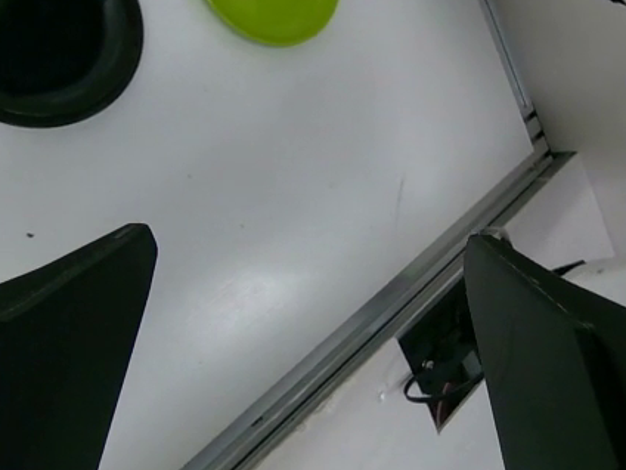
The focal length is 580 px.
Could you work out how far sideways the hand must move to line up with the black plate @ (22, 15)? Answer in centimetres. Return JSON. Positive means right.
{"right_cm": -20.7}
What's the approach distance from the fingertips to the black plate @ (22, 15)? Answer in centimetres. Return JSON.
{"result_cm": 25.2}
